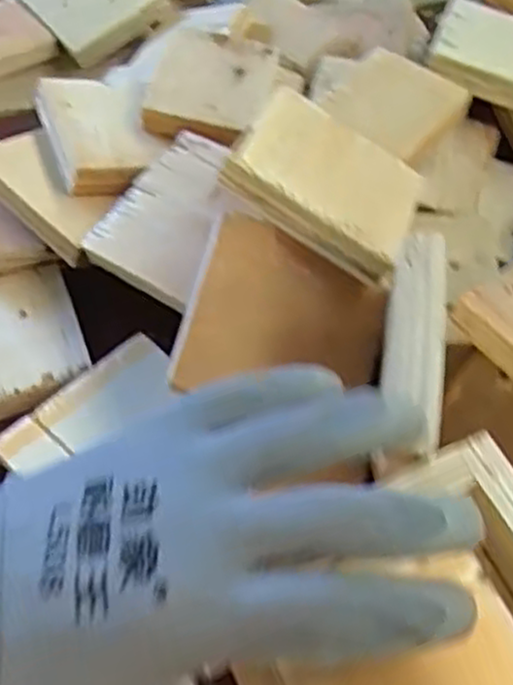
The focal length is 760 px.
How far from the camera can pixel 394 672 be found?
0.263 meters

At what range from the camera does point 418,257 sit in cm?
30.7

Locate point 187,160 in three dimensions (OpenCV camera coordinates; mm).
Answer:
(-38, -100, 415)

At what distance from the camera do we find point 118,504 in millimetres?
248

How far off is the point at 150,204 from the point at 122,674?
24.0 cm

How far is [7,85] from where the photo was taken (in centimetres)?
53.6

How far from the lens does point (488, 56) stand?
1.544 feet

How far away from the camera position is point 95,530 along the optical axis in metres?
0.242

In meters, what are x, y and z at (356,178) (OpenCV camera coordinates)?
(0.050, -0.082, 0.373)

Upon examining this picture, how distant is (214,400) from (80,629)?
0.281 feet

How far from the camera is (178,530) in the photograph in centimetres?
23.9

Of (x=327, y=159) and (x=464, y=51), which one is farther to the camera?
(x=464, y=51)

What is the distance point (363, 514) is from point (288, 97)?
8.70 inches

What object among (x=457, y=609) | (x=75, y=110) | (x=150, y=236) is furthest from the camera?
(x=75, y=110)

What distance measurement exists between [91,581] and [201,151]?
0.835 ft

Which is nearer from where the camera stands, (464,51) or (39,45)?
(464,51)

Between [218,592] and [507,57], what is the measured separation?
39.2cm

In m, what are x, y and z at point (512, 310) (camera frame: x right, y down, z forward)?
(0.117, -0.015, 0.342)

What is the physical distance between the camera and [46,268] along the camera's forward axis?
431 mm

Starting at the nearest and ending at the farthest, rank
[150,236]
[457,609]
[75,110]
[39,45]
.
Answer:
1. [457,609]
2. [150,236]
3. [75,110]
4. [39,45]

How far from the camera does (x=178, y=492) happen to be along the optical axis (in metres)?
0.248

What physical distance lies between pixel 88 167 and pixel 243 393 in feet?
0.661
